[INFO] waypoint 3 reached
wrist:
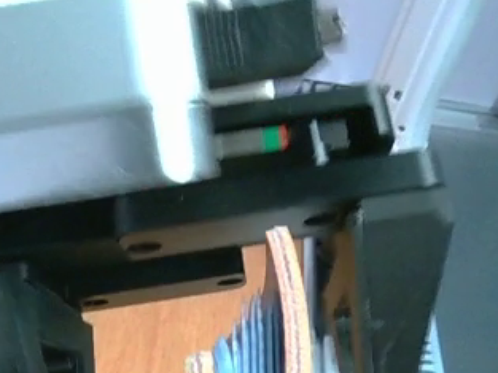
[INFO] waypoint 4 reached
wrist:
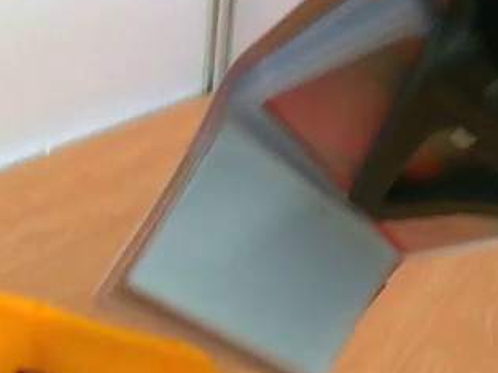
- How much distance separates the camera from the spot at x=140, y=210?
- 62.1 cm
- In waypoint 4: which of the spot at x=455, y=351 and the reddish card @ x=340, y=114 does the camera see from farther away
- The spot at x=455, y=351
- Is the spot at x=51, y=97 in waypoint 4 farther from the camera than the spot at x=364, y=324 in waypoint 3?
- Yes
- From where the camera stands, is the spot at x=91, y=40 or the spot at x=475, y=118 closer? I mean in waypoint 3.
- The spot at x=91, y=40
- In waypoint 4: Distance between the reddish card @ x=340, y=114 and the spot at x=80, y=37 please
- 60.6 cm
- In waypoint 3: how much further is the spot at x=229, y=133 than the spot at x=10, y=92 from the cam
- 5.1 cm
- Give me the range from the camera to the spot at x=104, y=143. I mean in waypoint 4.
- 73.9 cm
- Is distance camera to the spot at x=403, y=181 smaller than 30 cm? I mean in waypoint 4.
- Yes
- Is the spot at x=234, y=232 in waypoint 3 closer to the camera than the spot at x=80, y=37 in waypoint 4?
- Yes
